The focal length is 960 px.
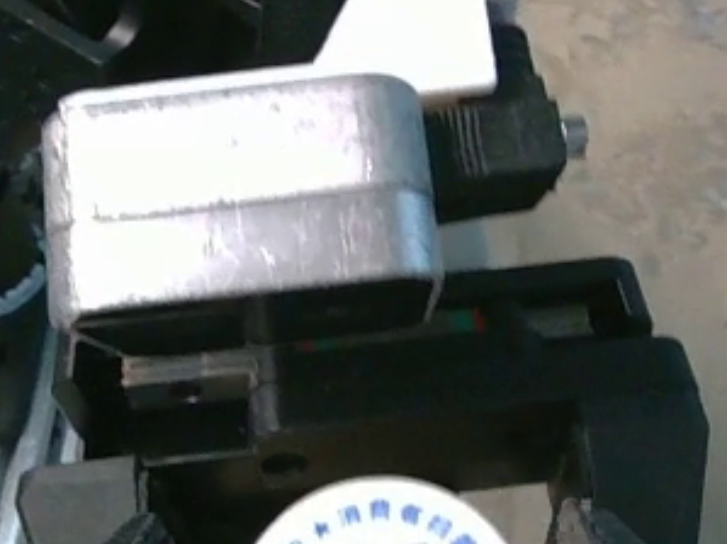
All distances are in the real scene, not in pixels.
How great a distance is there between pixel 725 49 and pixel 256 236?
57.5cm

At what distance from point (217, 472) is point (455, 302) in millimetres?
48

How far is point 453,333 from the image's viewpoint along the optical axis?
15.4cm

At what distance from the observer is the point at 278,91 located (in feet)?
0.326

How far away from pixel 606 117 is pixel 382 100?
1.598 feet

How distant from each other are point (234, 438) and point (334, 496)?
6.2cm

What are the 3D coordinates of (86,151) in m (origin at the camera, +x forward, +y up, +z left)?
(0.098, 0.013, 0.029)

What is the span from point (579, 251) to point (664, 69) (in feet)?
0.567

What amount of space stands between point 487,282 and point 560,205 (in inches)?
14.11

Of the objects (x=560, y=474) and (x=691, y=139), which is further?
(x=691, y=139)

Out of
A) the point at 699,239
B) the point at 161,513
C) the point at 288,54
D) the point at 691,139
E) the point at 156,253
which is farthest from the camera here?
the point at 691,139

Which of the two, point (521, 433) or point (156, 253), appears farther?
point (521, 433)

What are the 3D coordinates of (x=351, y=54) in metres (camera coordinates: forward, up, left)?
(0.113, 0.026, 0.001)

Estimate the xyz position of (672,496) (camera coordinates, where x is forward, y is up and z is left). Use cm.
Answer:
(14.0, -3.3, -4.5)

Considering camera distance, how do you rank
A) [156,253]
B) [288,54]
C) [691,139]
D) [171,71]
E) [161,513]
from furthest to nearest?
[691,139] → [171,71] → [288,54] → [161,513] → [156,253]

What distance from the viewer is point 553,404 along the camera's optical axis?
0.479ft

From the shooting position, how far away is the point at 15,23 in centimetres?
22.4

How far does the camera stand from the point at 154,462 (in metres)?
0.151

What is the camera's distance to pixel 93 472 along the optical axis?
14.3cm

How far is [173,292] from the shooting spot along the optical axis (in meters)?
0.095

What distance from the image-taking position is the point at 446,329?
159mm

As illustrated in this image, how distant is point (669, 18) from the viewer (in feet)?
2.061

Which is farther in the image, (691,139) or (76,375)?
(691,139)
